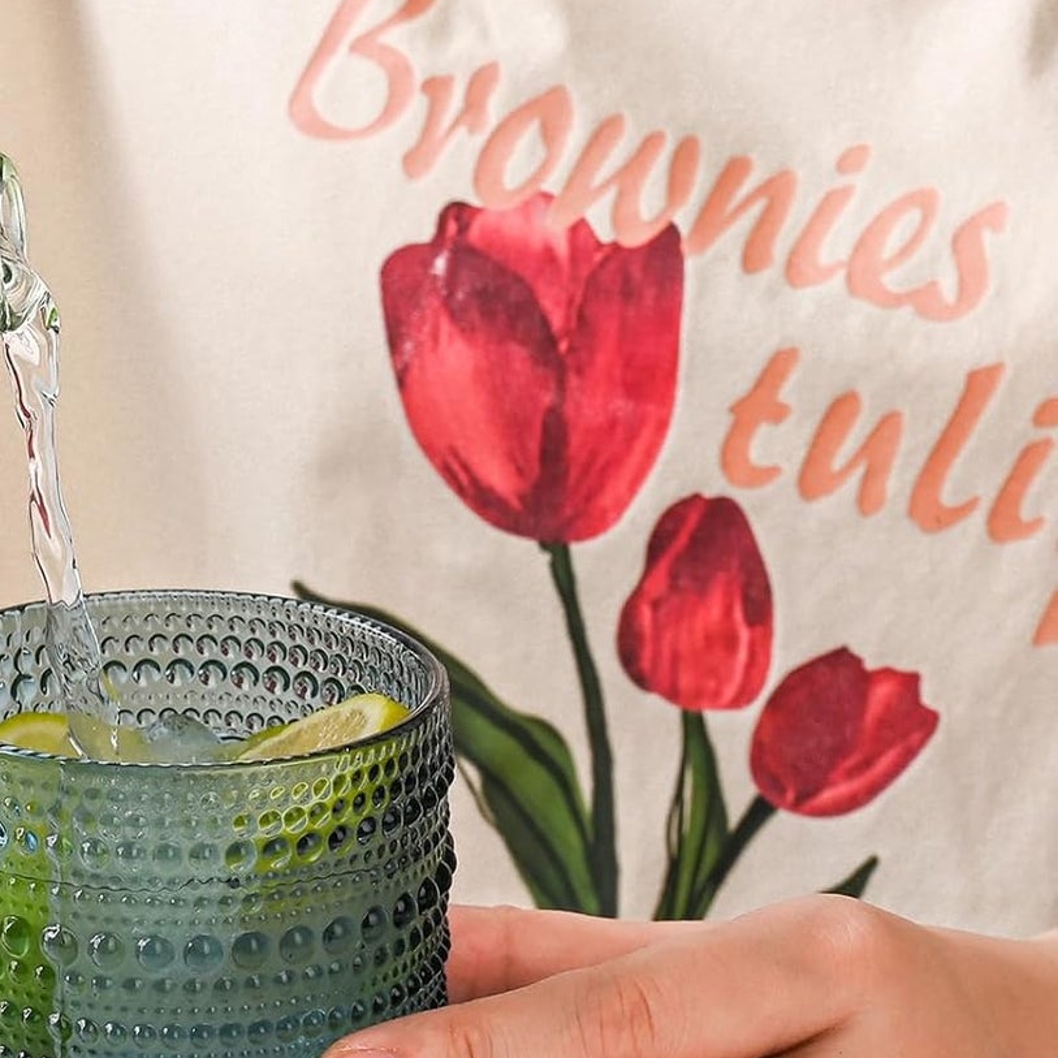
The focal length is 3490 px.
Determine whether pixel <605, 237> or the blue hobnail glass cup is closer to the camera.
A. the blue hobnail glass cup
B. pixel <605, 237>
A
How much distance lies between pixel <605, 237> and the glass cup rim near <178, 768>, point to point?
A. 173 mm
B. 338 mm
B
What's the z-distance of the glass cup rim from the camera?
A. 482 mm
B. 279 mm
A
